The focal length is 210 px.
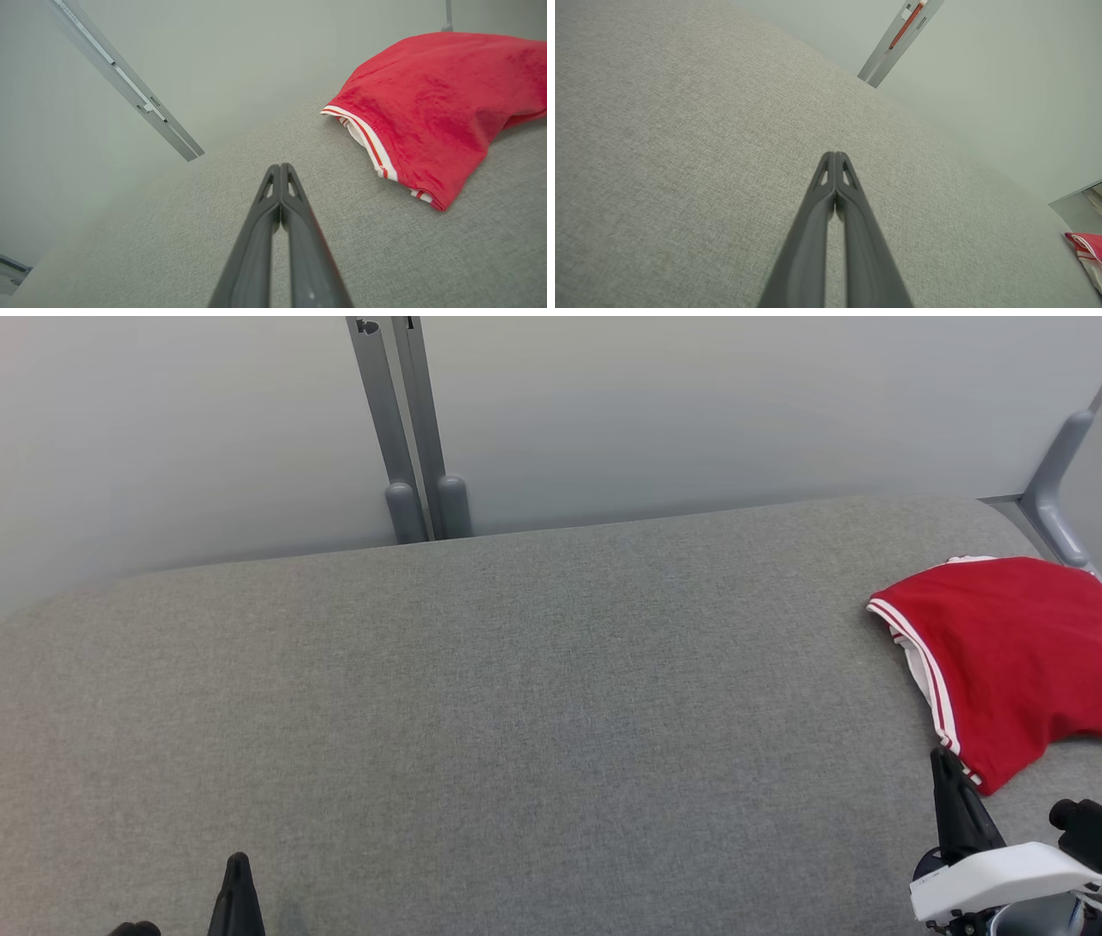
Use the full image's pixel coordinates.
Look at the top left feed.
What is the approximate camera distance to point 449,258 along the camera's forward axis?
144 mm

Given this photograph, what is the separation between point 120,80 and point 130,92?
0.137ft

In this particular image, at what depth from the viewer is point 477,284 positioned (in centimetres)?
12.8

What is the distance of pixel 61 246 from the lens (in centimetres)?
49.0

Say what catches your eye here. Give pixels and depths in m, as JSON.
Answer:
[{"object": "garment", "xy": [428, 107], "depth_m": 0.205}]

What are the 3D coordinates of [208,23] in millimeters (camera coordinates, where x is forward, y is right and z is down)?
(593, -181, -367)

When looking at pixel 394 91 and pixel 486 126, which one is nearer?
pixel 486 126

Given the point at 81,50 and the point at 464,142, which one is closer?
the point at 464,142

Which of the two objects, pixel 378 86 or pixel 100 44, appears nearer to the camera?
pixel 378 86

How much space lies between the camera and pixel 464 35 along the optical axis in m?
0.242

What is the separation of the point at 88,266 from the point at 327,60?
0.776 metres

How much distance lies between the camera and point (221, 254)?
0.232 metres

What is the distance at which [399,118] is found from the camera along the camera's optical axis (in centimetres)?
21.4

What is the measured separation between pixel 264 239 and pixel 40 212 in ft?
4.208

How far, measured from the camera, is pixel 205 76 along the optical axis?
66.7cm

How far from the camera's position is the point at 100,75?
62.5 cm

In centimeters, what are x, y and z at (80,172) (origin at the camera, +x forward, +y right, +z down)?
(78.7, -73.1, 7.6)

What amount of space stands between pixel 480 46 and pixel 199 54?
63.6 cm
